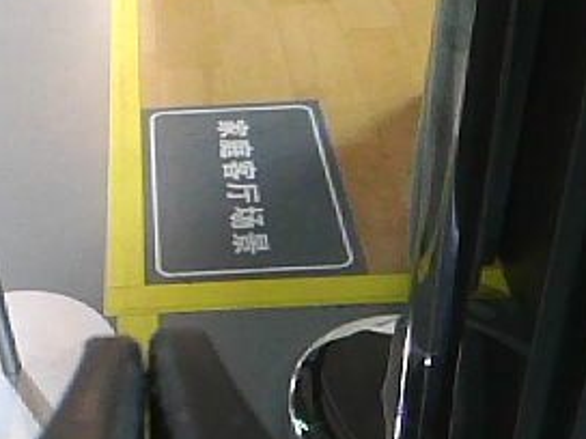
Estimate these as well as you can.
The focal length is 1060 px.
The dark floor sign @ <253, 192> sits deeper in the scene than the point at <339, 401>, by 0.37m.
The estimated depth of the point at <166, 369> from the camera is 0.11m.
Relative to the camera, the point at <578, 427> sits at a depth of 0.41m.
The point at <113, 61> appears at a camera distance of 1.92m.
